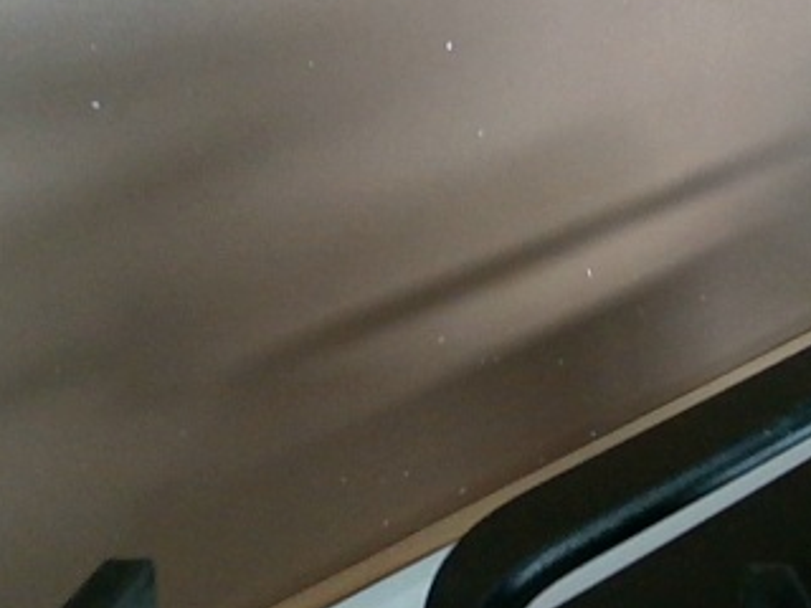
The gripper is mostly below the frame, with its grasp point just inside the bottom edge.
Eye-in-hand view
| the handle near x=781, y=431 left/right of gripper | right |
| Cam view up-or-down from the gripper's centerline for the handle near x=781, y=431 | up |
